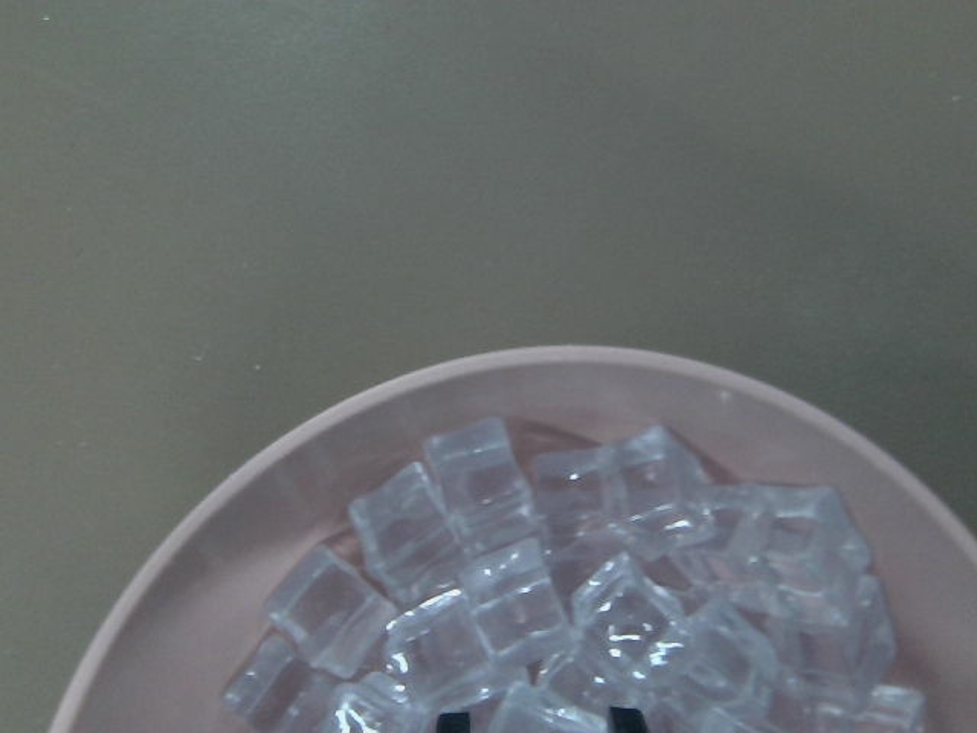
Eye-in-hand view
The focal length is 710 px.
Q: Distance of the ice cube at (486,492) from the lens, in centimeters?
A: 19.5 cm
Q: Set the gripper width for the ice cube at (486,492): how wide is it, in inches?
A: 0.9 in
